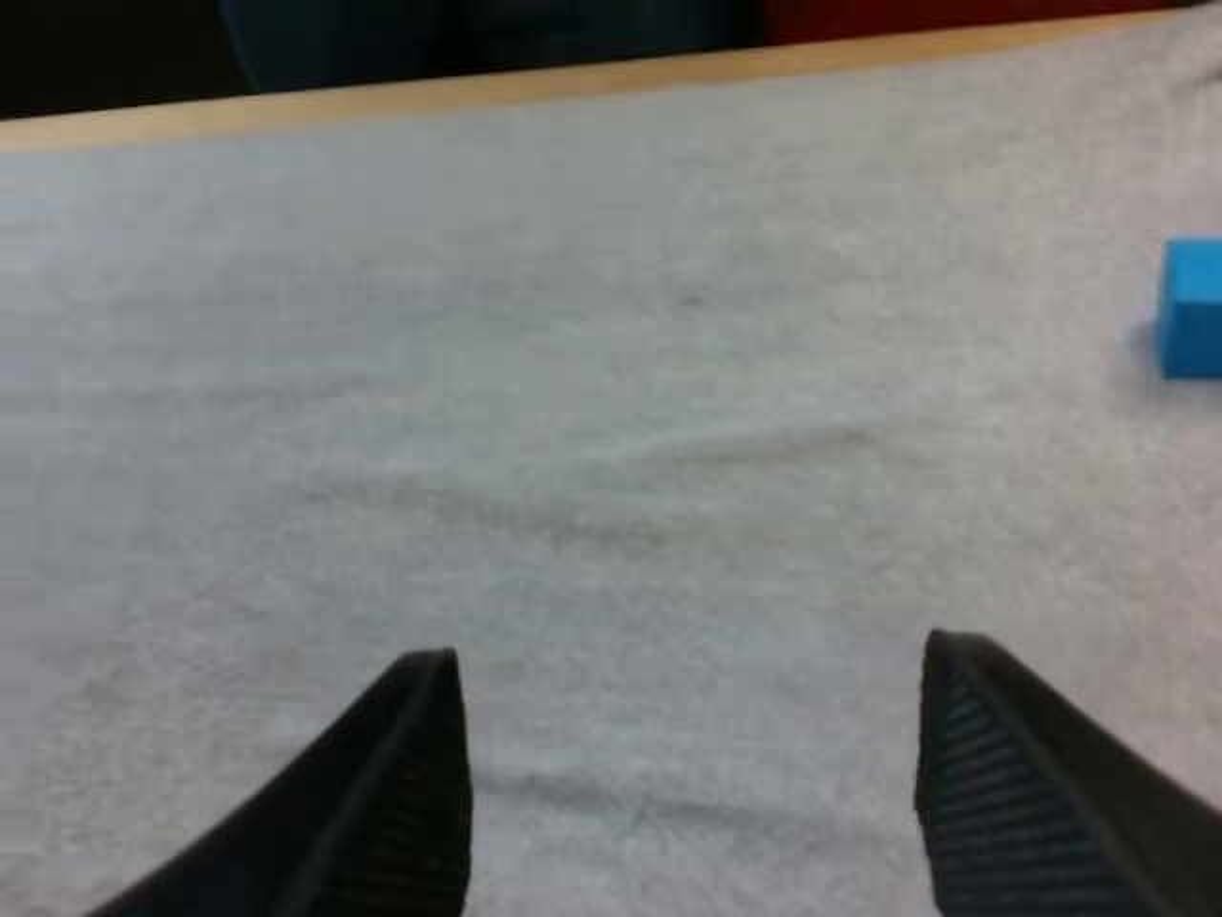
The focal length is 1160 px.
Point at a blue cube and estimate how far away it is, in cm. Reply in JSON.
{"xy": [1190, 306], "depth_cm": 44.6}
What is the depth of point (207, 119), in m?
0.796
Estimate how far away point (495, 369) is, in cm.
56.4
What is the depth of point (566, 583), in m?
0.469
